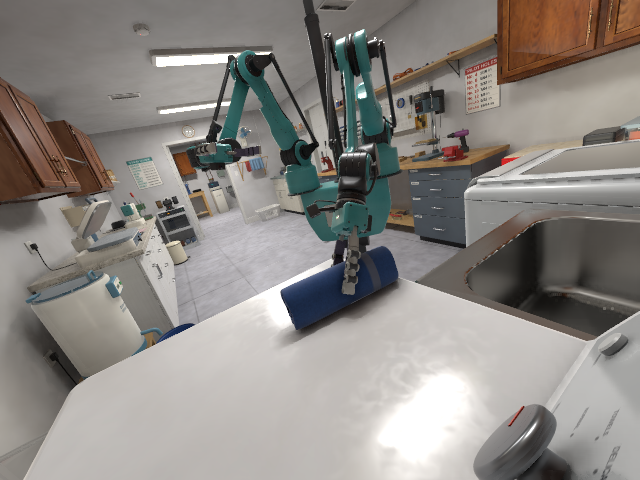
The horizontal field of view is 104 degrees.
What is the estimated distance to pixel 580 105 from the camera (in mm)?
1895

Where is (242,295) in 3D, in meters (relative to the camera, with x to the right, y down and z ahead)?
(-0.844, 0.605, 2.727)

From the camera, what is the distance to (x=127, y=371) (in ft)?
1.585

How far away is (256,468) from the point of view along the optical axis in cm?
26.5

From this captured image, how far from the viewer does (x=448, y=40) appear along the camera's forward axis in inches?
96.88

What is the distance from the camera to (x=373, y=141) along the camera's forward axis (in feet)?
3.246

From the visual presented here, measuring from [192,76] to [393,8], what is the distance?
2.413 meters

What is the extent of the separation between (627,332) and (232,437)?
414 millimetres

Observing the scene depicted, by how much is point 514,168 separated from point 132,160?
587.4 cm

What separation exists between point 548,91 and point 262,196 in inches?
208.54

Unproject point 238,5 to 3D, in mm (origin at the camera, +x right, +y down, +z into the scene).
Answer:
(-638, -1835, 1959)

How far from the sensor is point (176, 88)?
130.71 inches

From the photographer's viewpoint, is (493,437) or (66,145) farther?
(66,145)

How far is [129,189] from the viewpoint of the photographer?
4.829 m

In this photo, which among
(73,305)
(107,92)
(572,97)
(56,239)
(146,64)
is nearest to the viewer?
(73,305)

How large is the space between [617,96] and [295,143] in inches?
92.31

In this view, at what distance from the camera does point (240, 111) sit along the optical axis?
92.9 cm

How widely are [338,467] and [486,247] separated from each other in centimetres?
68.6

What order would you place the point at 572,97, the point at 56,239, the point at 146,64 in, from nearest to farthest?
1. the point at 572,97
2. the point at 56,239
3. the point at 146,64

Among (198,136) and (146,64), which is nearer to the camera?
(146,64)

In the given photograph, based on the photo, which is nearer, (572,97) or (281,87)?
(572,97)

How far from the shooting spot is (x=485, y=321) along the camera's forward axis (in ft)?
1.225

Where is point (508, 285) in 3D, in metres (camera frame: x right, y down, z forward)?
(0.567, 0.137, 0.753)
